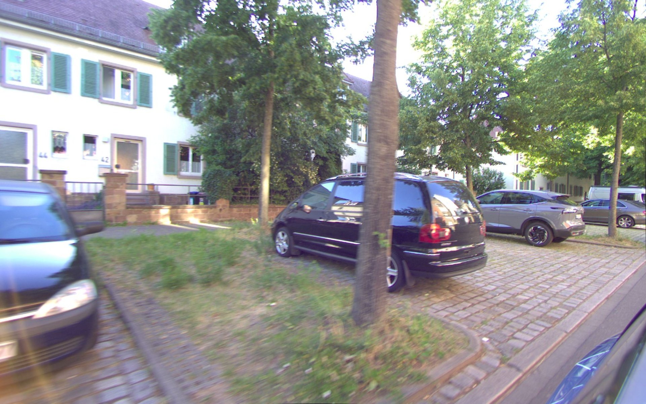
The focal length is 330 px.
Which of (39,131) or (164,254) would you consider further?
(39,131)

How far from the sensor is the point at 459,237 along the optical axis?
4.67m

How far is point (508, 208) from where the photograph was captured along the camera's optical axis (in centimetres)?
1046

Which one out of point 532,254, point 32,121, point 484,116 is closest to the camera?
point 532,254

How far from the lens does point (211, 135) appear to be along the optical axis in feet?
45.1

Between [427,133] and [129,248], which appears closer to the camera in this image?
[129,248]

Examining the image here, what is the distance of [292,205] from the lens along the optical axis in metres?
6.58

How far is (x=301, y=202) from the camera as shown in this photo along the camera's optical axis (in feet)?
22.4

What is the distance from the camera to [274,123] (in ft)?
31.7

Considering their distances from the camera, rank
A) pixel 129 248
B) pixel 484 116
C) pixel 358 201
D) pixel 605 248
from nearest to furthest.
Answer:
pixel 358 201 < pixel 129 248 < pixel 605 248 < pixel 484 116

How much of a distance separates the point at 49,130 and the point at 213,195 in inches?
250

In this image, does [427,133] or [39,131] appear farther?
[427,133]

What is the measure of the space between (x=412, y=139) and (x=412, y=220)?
11.7 meters

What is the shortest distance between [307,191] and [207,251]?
2.24 metres

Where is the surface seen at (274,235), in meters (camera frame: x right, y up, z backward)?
(-1.01, -0.82, -7.58)

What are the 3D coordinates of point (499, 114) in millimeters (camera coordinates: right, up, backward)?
(8293, 3703, -15335)

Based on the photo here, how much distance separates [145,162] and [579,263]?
14993 millimetres

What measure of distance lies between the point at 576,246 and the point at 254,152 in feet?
32.7

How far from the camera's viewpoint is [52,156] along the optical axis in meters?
12.2

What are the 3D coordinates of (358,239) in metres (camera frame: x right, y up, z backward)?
(0.63, -0.64, -5.37)

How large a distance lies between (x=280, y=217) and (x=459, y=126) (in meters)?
10.4

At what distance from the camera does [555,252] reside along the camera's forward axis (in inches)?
336

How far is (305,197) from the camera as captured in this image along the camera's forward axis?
6.73 metres
